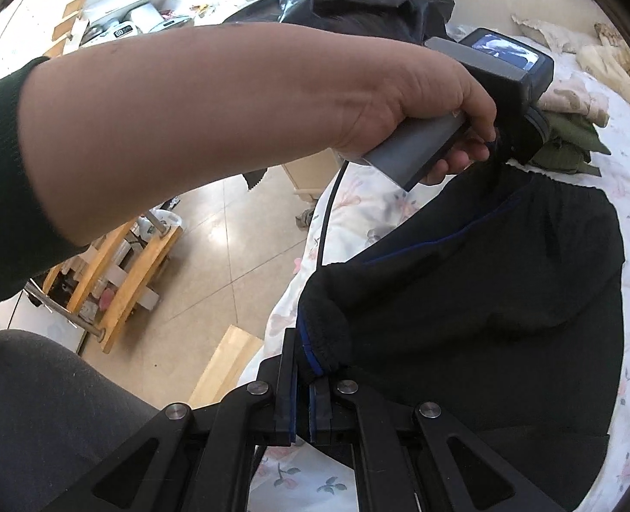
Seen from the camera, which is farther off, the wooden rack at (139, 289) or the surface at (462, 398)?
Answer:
The wooden rack at (139, 289)
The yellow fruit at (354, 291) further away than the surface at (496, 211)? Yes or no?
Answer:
I can't see the yellow fruit here.
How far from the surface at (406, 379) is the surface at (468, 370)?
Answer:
4.6 cm
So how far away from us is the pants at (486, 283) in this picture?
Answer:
17.5 cm
